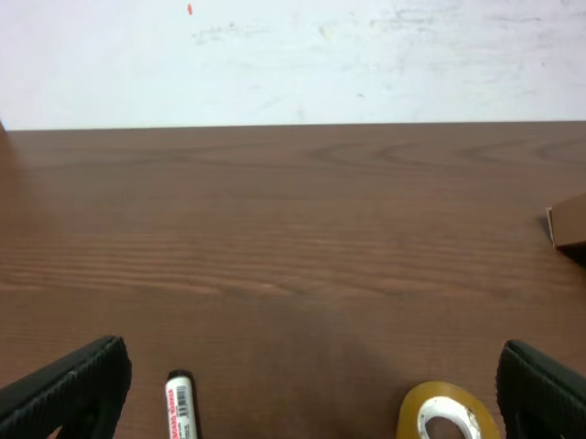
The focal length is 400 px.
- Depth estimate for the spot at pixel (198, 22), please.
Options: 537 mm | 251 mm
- 537 mm
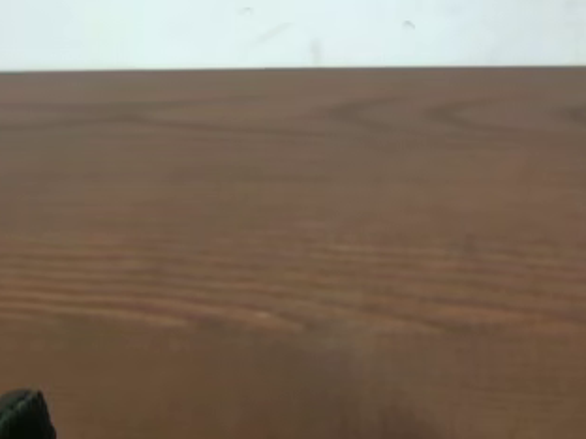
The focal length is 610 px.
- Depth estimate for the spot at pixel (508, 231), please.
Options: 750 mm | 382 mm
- 382 mm
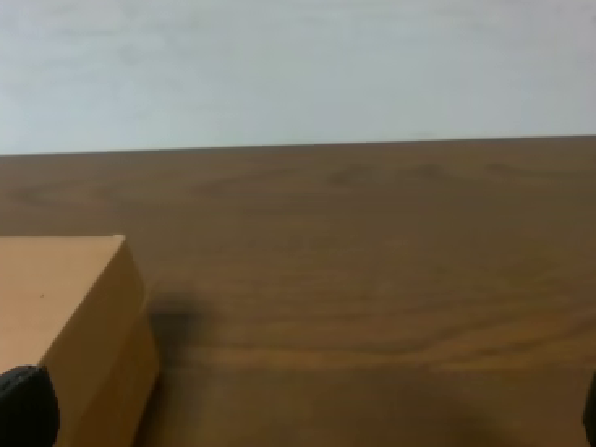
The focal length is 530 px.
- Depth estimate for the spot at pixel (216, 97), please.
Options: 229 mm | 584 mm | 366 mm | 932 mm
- 584 mm
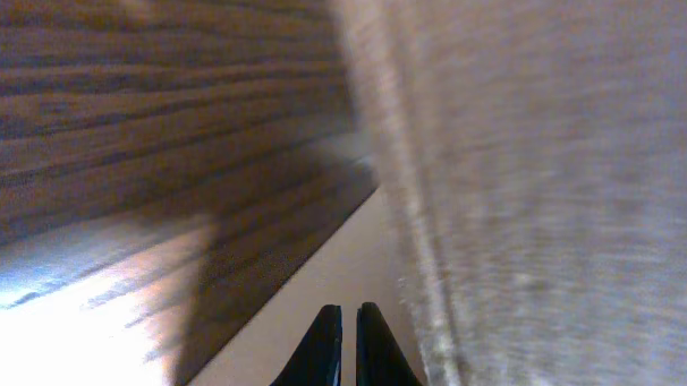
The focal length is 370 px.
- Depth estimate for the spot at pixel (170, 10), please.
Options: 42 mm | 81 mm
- 81 mm
